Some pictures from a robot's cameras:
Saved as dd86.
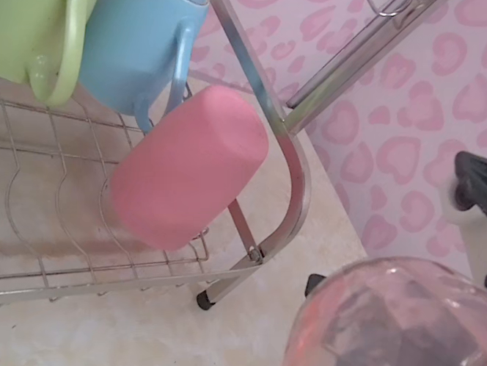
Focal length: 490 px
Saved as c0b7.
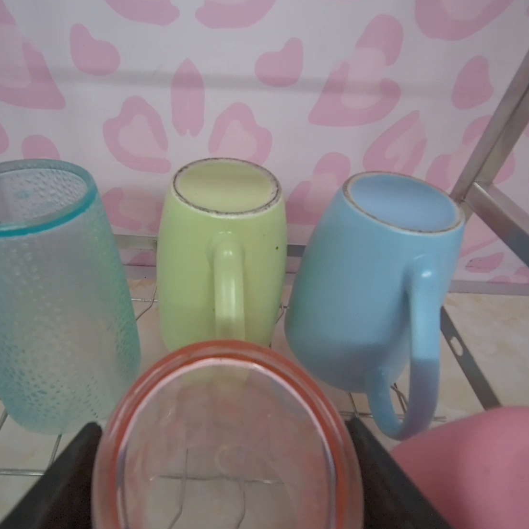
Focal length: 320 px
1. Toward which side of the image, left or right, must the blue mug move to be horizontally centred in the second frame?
left
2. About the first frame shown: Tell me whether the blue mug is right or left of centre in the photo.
left
